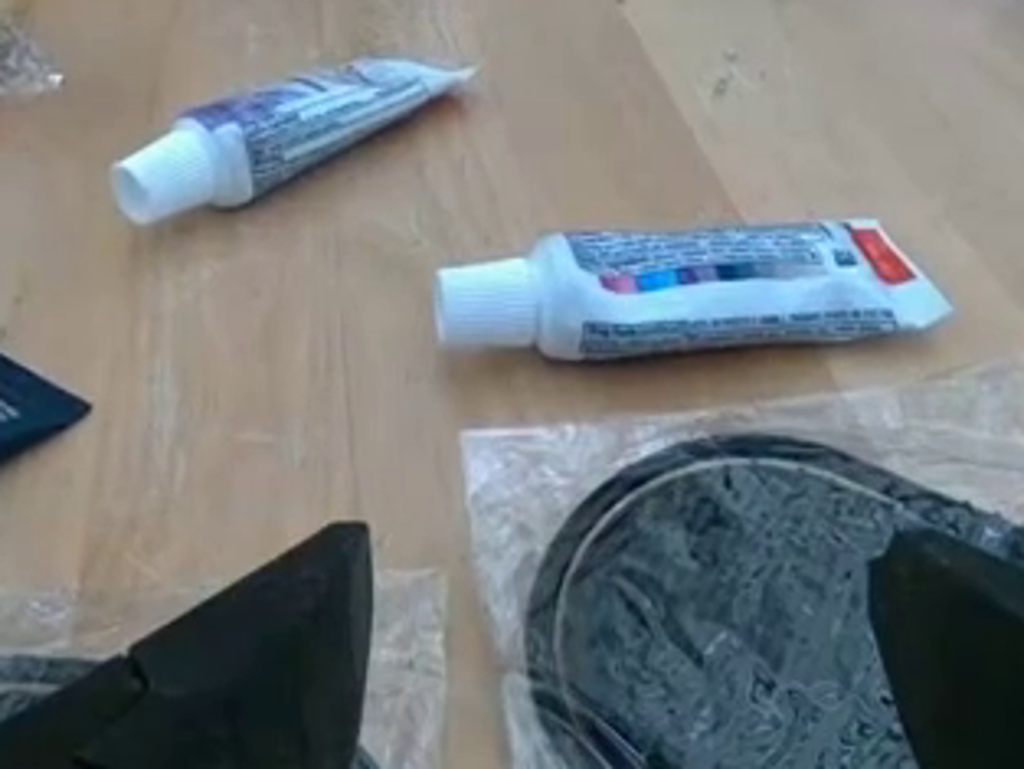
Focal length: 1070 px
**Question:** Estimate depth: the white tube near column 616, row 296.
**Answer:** approx. 20.4 cm

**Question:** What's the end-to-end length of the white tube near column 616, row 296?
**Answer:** approx. 10.2 cm

